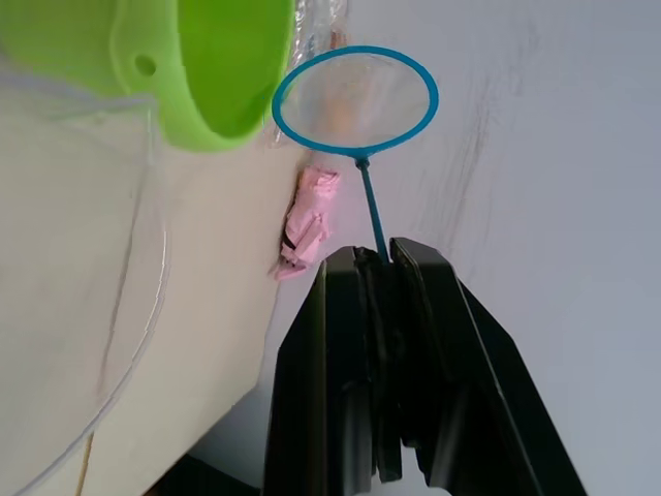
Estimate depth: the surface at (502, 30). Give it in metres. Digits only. 0.606
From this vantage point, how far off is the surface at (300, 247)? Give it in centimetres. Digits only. 62.4
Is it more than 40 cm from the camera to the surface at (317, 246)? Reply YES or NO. YES
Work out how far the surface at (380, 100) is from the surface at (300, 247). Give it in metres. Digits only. 0.444
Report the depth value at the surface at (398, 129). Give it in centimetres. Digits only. 17.9
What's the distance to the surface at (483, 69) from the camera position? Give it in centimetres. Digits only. 61.6
